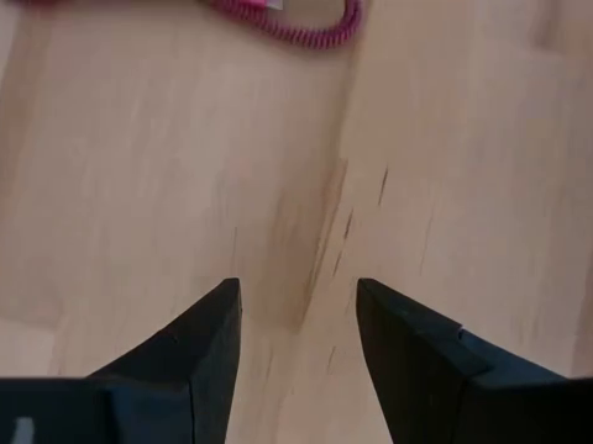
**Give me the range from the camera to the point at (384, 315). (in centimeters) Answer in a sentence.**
The camera is 8.8 cm from the point at (384, 315).

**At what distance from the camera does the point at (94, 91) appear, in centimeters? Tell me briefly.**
15.7 cm, roughly.

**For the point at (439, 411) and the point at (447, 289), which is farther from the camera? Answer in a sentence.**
The more distant is the point at (447, 289).

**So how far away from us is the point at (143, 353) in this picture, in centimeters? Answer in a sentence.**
The camera is 6.2 cm from the point at (143, 353).

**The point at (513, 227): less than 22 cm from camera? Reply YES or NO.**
YES

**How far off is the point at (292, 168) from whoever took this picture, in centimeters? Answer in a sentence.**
It's 16.4 cm away.

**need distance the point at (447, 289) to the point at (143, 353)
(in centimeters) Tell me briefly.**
Estimated: 13.6 cm.

